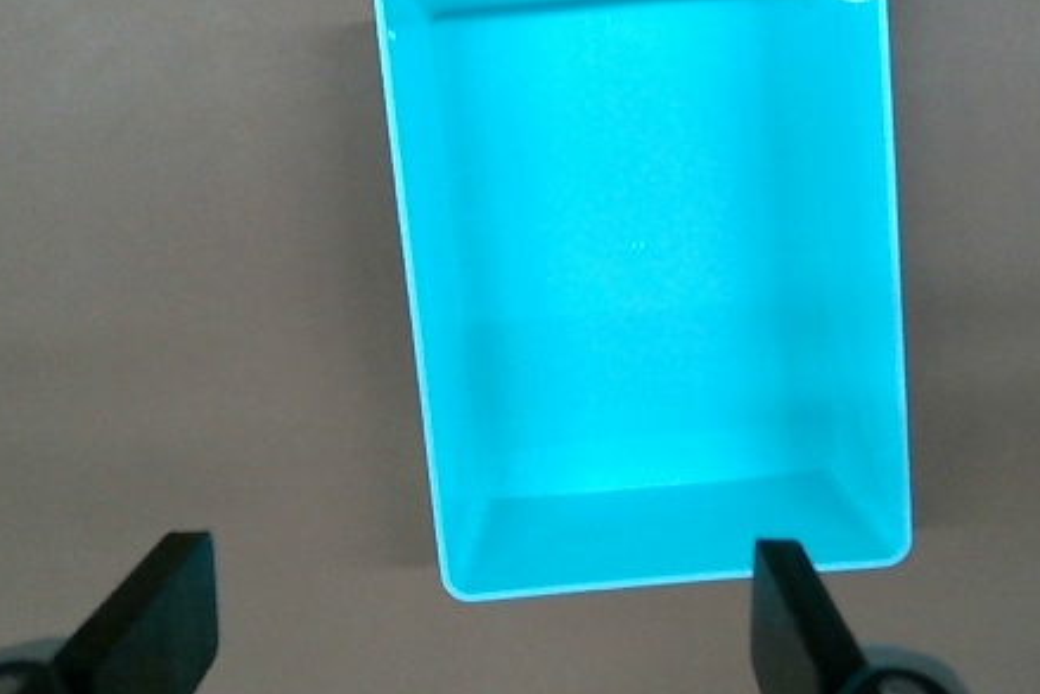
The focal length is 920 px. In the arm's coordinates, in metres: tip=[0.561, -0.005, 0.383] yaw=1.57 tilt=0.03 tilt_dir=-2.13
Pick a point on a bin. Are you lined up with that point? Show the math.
Bin: at (647, 266)
Spot straight below the gripper: (544, 273)
Offset right in the image ~ 0.056 m
Offset up in the image ~ 0.003 m
Image right, in the arm's axes = (cos(yaw), sin(yaw)) = (cos(1.57), sin(1.57)) = (0.001, 1.000)
Image up, in the arm's axes = (-sin(yaw), cos(yaw)) = (-1.000, 0.001)
Move = offset right * image right + offset up * image up = 0.056 * (0.001, 1.000) + 0.003 * (-1.000, 0.001) = (-0.003, 0.056) m
Target = tip + move = (0.561, -0.005) + (-0.003, 0.056) = (0.558, 0.051) m
Length of the move = sqrt((-0.003)**2 + 0.056**2) = 0.056 m
Lined up (within 0.02 m)? 0.056 >= 0.02, so no
